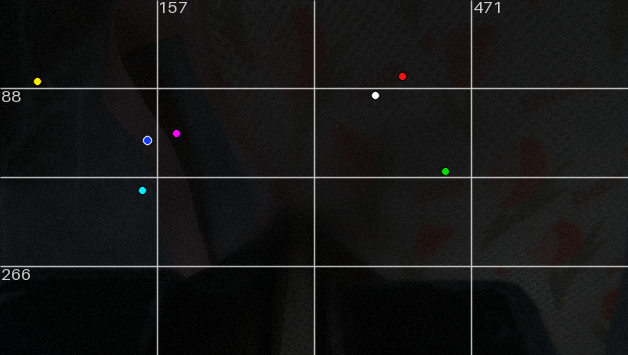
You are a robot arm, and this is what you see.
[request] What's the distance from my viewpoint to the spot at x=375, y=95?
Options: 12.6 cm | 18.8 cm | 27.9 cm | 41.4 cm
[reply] 12.6 cm
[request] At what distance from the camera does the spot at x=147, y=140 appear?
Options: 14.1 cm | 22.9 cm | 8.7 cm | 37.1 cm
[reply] 14.1 cm
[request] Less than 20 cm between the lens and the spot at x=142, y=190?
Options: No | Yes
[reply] Yes
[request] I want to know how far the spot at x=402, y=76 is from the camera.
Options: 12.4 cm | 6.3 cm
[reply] 12.4 cm
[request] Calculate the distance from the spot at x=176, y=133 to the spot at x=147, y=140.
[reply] 1.3 cm.
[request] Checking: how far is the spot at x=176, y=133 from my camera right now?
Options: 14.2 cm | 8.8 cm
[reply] 14.2 cm
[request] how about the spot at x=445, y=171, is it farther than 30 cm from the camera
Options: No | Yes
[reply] No
